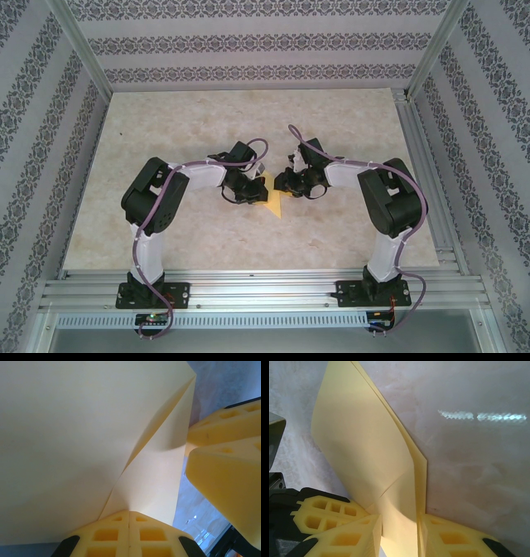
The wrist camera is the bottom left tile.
At what distance from the camera does the point at (185, 508) appear?
148 millimeters
Which of these two is further from the camera: the point at (83, 531), the paper located at (153, 481)?
the paper located at (153, 481)
Measure the straight-line distance from the point at (126, 468) to the paper located at (153, 481).
26 millimeters
Depth estimate for the point at (126, 468), please.
80 millimeters
Need depth of the point at (174, 509) from the camera.
133 millimeters
What's the depth of the point at (171, 478) in this frame?
110 millimeters
distance from camera to the point at (150, 377)?
68 millimeters
please estimate depth for the point at (112, 497)
81 millimeters
